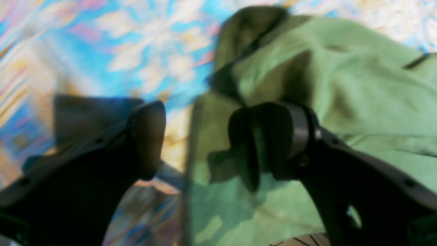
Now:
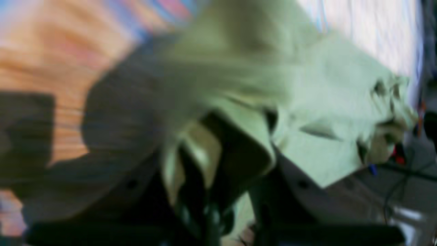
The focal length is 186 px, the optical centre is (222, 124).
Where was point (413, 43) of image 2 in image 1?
out of view
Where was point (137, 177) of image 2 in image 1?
on the gripper
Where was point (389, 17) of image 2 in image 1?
out of view
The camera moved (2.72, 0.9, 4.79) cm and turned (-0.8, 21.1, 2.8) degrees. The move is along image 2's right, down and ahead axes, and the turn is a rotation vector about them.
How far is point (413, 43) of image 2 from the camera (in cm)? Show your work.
Match in image 1: out of view, so can't triangulate
Depth ≈ 60.2 cm
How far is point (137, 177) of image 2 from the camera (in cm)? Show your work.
Match in image 1: it moves with the camera, so can't triangulate
Depth ≈ 6.7 cm
